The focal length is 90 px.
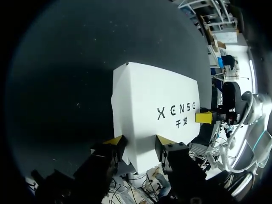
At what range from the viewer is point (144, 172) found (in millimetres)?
845

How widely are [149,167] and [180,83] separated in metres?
0.15

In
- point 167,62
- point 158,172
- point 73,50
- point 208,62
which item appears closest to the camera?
point 73,50

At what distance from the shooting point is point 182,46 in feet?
0.76

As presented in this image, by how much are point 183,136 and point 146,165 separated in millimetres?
97

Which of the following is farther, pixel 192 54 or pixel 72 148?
pixel 192 54

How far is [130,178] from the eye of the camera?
78.8cm

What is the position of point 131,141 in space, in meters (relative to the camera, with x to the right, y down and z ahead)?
(-0.010, 0.043, 0.101)

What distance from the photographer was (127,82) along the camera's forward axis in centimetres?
9.6

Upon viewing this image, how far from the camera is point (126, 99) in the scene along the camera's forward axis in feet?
0.33

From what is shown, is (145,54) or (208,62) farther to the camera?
(208,62)

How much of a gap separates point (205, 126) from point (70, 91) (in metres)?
1.26

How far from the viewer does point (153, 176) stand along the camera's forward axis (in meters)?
1.43

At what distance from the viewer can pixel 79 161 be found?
0.343 feet

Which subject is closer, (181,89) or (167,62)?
(181,89)

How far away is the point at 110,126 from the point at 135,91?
7.4 centimetres

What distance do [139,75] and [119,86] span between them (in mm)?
30

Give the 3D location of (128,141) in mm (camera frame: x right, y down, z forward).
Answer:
(-15, 45, 105)

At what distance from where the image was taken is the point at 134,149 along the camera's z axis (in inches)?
3.87

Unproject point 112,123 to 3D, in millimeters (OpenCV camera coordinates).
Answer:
(-44, 29, 136)

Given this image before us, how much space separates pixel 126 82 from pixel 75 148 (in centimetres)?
12.8

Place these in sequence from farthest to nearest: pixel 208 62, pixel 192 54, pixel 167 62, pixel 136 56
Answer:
pixel 208 62, pixel 192 54, pixel 167 62, pixel 136 56

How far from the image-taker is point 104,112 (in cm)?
12.7
